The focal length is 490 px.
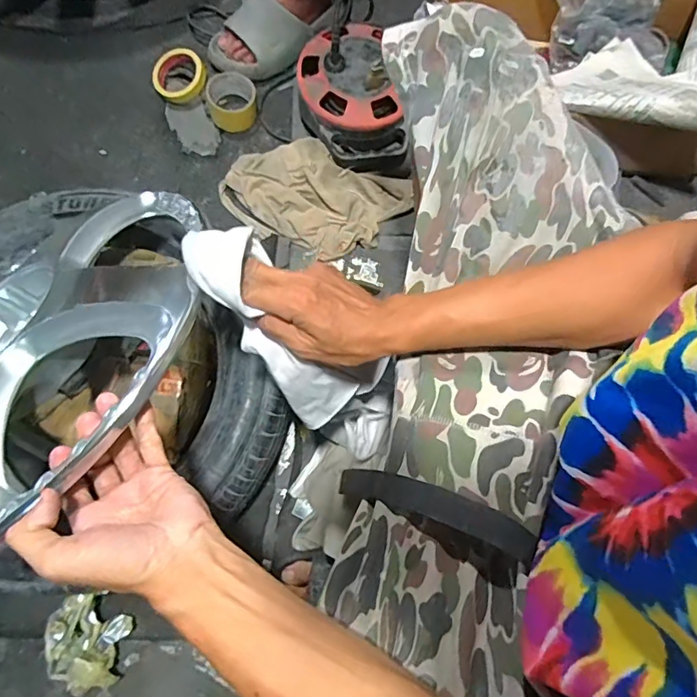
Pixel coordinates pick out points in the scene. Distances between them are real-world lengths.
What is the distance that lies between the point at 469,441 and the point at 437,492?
0.062 meters

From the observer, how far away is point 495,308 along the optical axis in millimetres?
388

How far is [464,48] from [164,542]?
45.1cm

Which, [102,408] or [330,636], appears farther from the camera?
[102,408]

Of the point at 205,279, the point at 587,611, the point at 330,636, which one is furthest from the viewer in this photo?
the point at 205,279

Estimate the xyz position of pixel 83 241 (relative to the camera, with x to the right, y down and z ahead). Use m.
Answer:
(-0.272, -0.110, 0.507)

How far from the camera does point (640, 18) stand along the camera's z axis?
2.558ft

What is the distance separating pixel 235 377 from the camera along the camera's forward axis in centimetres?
59.7

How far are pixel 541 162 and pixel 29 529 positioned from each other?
468mm

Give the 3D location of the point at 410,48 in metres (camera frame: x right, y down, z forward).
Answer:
(0.058, -0.280, 0.461)

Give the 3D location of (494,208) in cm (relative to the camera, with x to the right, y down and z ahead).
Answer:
(12.9, -12.4, 43.8)

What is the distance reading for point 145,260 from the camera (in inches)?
23.49

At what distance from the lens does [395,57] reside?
47.1cm

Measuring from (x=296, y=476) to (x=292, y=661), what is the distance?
45.0 cm

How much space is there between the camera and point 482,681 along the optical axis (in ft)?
1.065

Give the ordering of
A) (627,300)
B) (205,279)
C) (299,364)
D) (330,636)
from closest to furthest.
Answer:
(330,636) → (627,300) → (205,279) → (299,364)

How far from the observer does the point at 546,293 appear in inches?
14.79

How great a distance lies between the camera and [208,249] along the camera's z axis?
1.339ft

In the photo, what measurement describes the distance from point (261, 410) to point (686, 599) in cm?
46.9

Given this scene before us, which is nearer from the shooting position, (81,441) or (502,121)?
(81,441)

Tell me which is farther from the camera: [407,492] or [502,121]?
[502,121]

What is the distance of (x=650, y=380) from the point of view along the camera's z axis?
0.266 meters

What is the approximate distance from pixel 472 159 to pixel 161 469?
36.2 cm
